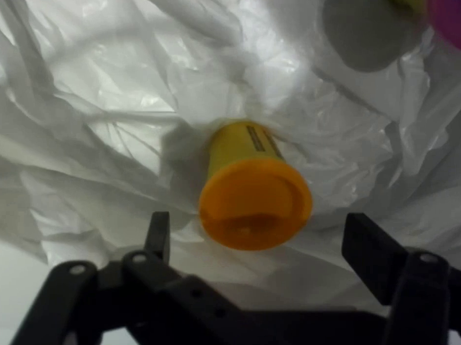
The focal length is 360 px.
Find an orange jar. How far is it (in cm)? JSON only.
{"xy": [254, 188], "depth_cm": 15.8}
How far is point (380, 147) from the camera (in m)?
0.200
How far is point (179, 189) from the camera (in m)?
0.205
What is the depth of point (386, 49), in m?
0.170
